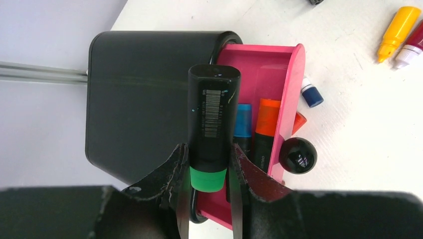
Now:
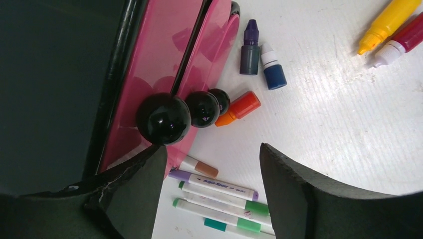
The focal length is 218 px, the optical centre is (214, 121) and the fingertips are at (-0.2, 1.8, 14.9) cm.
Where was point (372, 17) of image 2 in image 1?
[383, 31]
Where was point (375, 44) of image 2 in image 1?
[390, 51]
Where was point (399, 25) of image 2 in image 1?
[408, 32]
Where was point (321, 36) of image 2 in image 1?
[344, 57]
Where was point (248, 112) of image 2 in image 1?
[297, 128]
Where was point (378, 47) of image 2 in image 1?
[396, 52]
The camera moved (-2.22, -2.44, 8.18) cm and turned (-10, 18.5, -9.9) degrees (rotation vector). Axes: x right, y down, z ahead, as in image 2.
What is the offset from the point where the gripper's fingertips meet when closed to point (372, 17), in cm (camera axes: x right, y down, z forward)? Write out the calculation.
In image 1: (383, 31)
Lens distortion: small
Corrected for the turn = (383, 31) rotated by (10, -18.5, 9.9) degrees = (312, 27)
Disparity in x = 312 - 372 = -60 px
Pixels from centre = 312 - 214 = 98 px
Depth = (focal length · move right - pixels from centre · move ahead) / disparity = (218 · (-2.22) - 98 · 8.18) / (-60) = (-483.96 - 801.64) / (-60) = -1285.6 / (-60) = 21.4 cm
Right of the camera ≈ 15.8 cm
Down from the camera ≈ -10.5 cm
Offset = (right, down, depth) - fingertips = (15.8, -10.5, 21.4) - (-0.2, 1.8, 14.9) = (16.0, -12.3, 6.5) cm
Would the fingertips close on that exact spot? no
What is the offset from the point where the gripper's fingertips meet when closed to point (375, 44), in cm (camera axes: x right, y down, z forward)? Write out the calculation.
In image 1: (390, 51)
Lens distortion: small
Corrected for the turn = (390, 51) rotated by (10, -18.5, 9.9) degrees = (312, 46)
Disparity in x = 312 - 375 = -63 px
Pixels from centre = 312 - 214 = 98 px
Depth = (focal length · move right - pixels from centre · move ahead) / disparity = (218 · (-2.22) - 98 · 8.18) / (-63) = (-483.96 - 801.64) / (-63) = -1285.6 / (-63) = 20.4 cm
Right of the camera ≈ 15.3 cm
Down from the camera ≈ -7.4 cm
Offset = (right, down, depth) - fingertips = (15.3, -7.4, 20.4) - (-0.2, 1.8, 14.9) = (15.5, -9.2, 5.5) cm
Would the fingertips close on that exact spot? no
